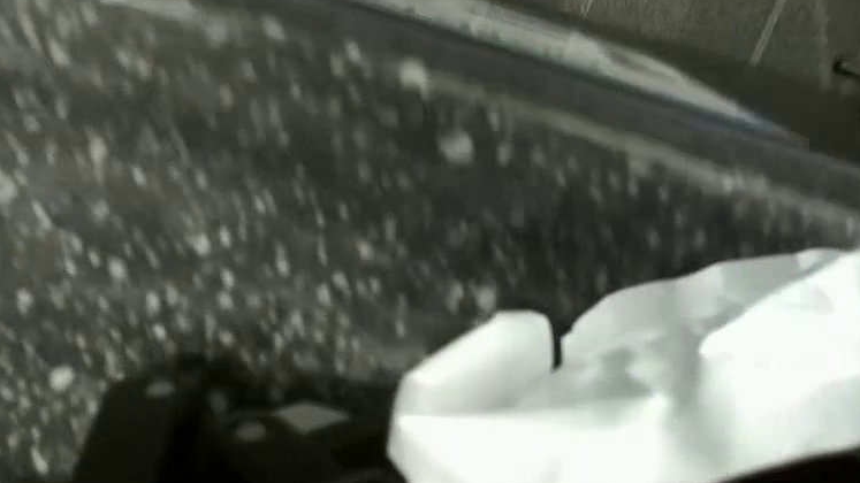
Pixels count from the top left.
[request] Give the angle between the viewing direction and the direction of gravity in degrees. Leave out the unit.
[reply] 20
